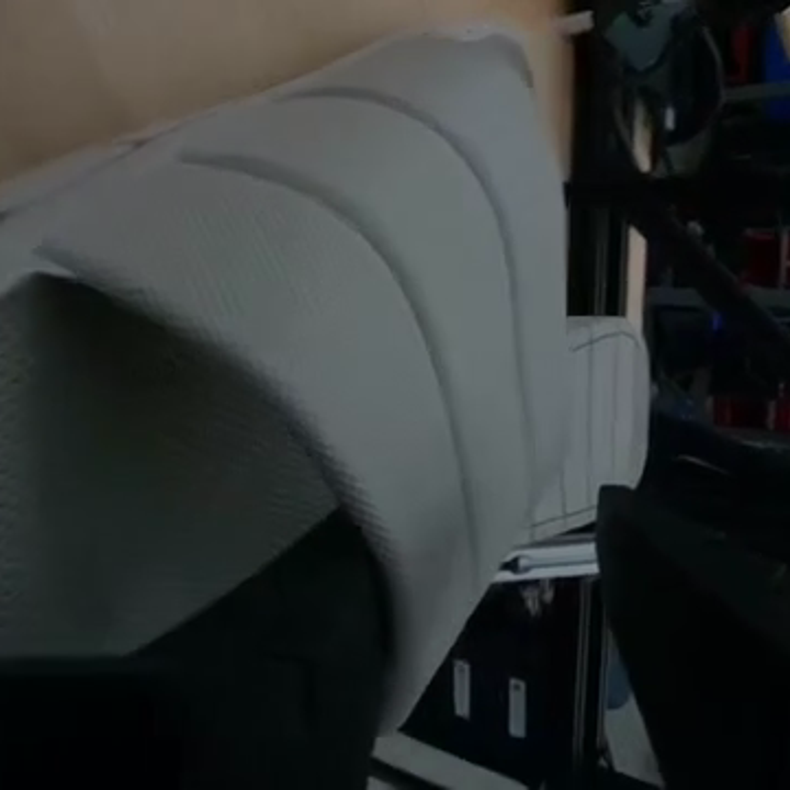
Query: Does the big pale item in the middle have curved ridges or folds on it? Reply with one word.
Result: Yes
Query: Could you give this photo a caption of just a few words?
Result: Layered pale grey material in a dim room
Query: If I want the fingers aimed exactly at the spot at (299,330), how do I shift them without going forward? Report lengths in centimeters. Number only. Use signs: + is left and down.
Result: [2.6, -3.5]
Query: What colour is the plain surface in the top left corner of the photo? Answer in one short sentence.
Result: It is a tan or beige colour.
